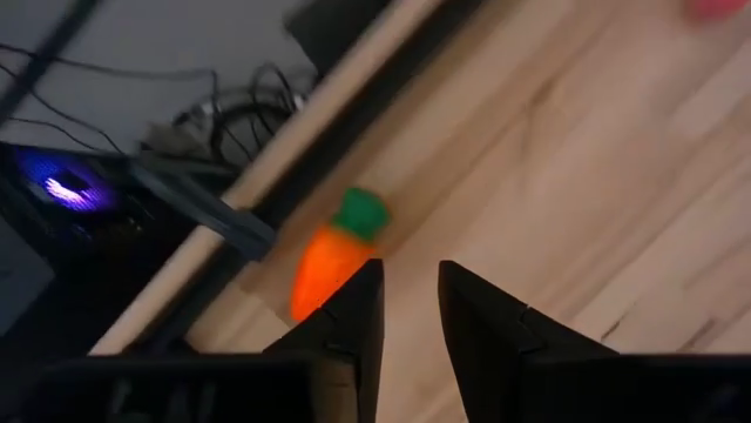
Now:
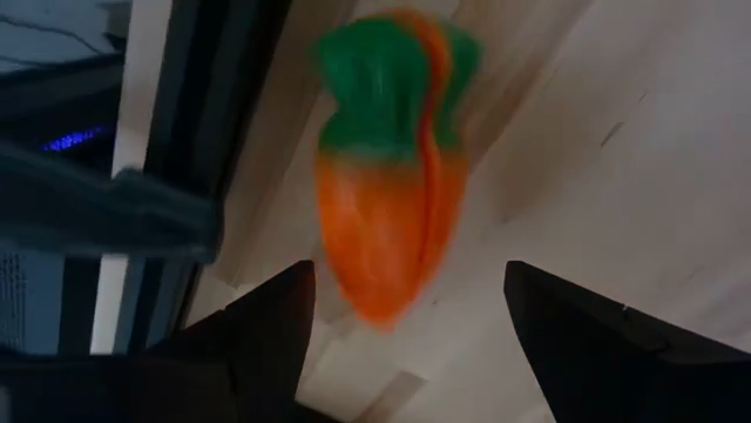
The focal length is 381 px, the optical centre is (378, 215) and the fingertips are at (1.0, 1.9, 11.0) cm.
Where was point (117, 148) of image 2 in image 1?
[230, 199]
